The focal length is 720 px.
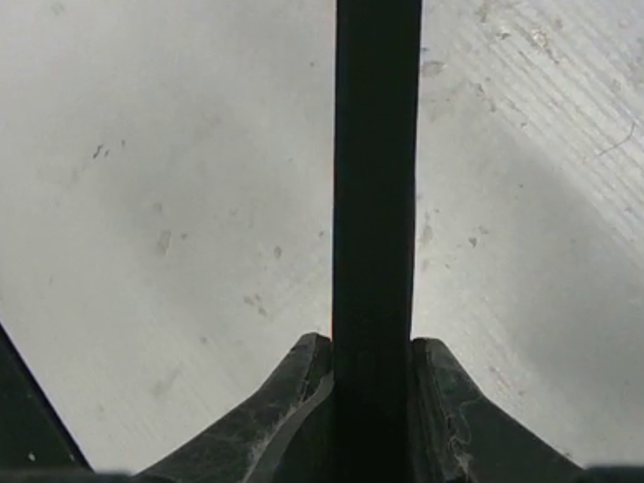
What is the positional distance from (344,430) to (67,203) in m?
0.312

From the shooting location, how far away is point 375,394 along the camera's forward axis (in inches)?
4.34

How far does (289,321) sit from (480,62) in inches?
5.55

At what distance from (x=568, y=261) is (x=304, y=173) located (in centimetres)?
12.3

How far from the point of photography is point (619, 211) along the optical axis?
0.272m

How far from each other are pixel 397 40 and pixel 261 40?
257mm

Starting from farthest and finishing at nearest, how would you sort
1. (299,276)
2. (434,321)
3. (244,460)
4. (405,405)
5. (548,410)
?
1. (299,276)
2. (434,321)
3. (548,410)
4. (405,405)
5. (244,460)

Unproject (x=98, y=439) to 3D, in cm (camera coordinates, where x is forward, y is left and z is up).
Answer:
(37.3, 11.2, -10.0)

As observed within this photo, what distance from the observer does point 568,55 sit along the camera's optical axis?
28.4 centimetres

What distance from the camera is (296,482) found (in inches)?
2.93

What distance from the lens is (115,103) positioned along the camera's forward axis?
0.378 meters

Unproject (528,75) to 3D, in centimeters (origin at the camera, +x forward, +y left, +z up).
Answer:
(29.0, -8.5, 6.8)

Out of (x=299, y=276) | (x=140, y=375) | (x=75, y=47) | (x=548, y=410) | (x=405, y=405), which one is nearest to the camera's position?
(x=405, y=405)

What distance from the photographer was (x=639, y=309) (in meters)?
0.267

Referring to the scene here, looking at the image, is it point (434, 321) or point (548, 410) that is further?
point (434, 321)

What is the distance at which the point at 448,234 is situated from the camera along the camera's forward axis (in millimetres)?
301

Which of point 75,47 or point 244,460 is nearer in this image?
point 244,460

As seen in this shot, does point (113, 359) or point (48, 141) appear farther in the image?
point (48, 141)

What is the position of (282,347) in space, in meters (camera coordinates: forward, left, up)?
(0.331, 0.017, -0.049)

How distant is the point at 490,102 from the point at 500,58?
0.018m

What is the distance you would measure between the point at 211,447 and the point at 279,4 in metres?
0.286

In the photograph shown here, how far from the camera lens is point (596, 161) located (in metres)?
0.277

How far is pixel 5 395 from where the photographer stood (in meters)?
0.398
